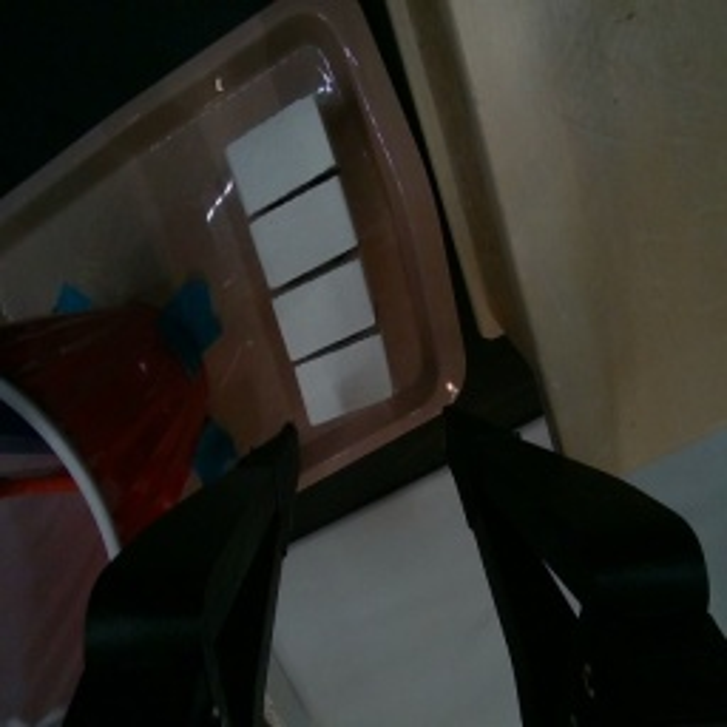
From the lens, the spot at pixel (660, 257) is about 4.0 inches away.
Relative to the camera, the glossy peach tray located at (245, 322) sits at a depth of 8.3 inches.
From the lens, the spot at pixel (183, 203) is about 7.8 inches away.
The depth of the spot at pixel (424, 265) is 7.9 inches.
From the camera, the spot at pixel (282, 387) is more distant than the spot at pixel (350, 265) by 1.7 inches.
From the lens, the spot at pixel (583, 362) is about 4.2 inches away.
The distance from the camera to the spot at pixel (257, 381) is 8.6 inches.
